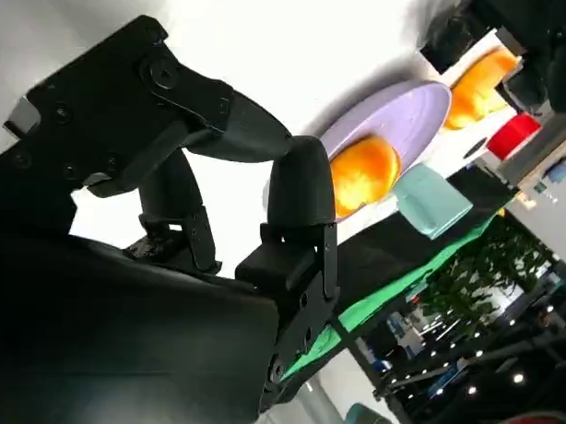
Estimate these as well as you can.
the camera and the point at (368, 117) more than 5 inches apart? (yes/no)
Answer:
yes
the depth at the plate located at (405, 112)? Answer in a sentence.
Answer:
The range from the camera to the plate located at (405, 112) is 0.349 metres.
